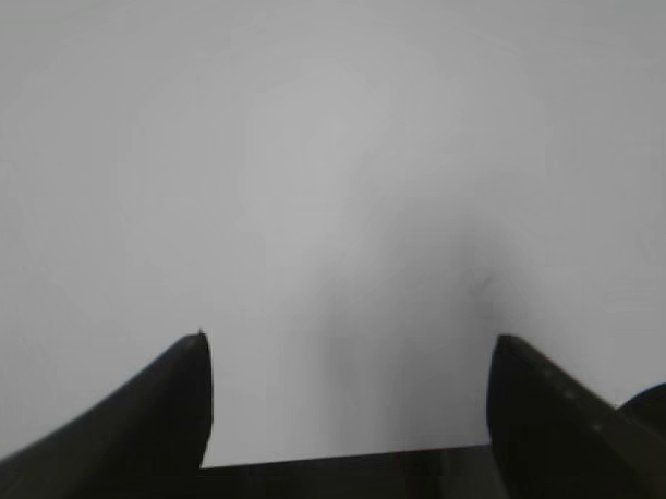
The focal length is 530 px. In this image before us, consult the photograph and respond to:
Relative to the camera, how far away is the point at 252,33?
0.871 ft

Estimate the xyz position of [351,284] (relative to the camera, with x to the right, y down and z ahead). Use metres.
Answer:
(0.009, 0.017, 0.262)

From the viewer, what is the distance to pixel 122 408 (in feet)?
0.288

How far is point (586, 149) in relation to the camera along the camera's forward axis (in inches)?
9.78

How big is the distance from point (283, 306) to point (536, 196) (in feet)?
0.435

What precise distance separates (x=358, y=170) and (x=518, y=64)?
90 mm

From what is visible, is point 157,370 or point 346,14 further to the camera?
point 346,14

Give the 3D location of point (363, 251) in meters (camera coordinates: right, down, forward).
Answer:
(0.015, 0.001, 0.261)

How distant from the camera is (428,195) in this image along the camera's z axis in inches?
10.13

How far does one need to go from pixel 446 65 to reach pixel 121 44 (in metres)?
0.164

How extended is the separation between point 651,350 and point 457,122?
5.43 inches

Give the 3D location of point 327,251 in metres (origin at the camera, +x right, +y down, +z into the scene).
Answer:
(-0.003, 0.001, 0.263)

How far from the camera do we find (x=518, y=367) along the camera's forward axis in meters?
0.102

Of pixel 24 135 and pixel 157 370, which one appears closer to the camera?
pixel 157 370

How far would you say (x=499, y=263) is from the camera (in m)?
0.254

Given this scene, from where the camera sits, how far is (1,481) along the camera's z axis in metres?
0.067

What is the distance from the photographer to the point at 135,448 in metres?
0.083

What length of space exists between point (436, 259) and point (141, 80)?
0.174 metres

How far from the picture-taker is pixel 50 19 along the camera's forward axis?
0.278 m

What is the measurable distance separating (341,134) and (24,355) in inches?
7.82

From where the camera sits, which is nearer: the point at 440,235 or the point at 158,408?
the point at 158,408
